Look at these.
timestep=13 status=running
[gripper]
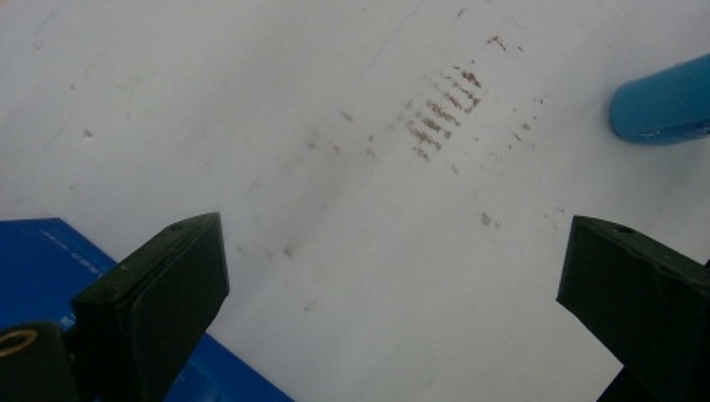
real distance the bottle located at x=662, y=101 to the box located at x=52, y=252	38.0 cm.
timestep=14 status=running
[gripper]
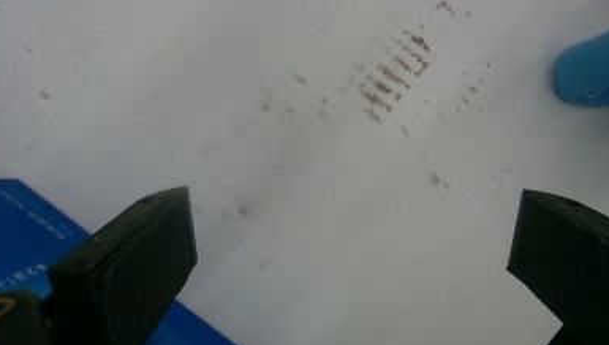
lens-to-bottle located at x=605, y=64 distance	21.8 cm.
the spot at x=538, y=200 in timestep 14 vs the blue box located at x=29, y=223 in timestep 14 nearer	The spot at x=538, y=200 in timestep 14.
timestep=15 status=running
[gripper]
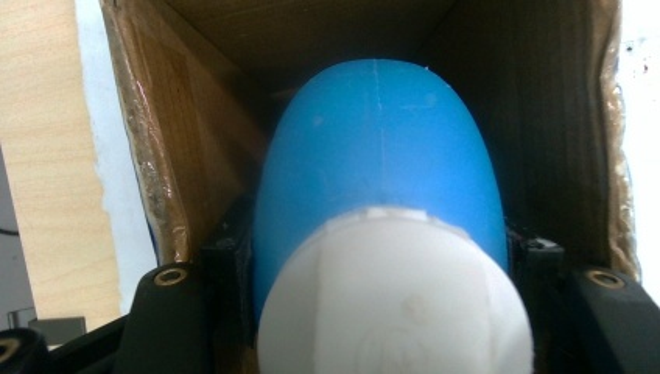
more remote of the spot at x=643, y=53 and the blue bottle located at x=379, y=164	The spot at x=643, y=53.
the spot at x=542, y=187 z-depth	7.7 cm.
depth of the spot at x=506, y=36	9.8 cm.
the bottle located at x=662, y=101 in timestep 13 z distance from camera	23.0 cm.
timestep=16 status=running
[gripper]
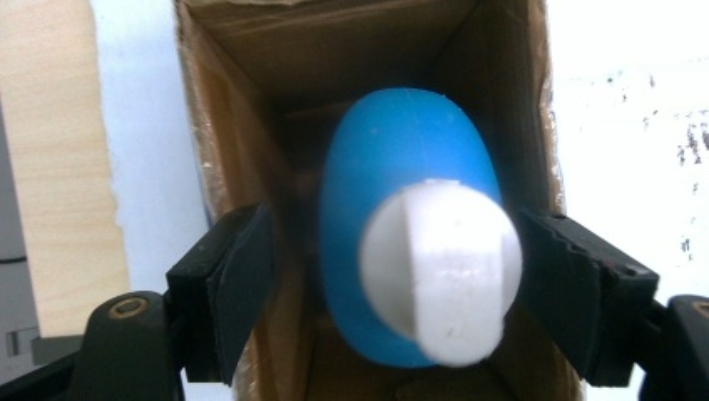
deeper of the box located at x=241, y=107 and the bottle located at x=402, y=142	The box.
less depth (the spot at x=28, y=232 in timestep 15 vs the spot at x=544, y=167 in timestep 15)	The spot at x=544, y=167 in timestep 15.
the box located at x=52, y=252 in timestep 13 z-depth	20.4 cm.
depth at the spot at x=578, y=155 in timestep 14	26.6 cm.
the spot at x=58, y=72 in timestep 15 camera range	24.5 cm.
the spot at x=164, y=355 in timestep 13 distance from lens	6.7 cm.
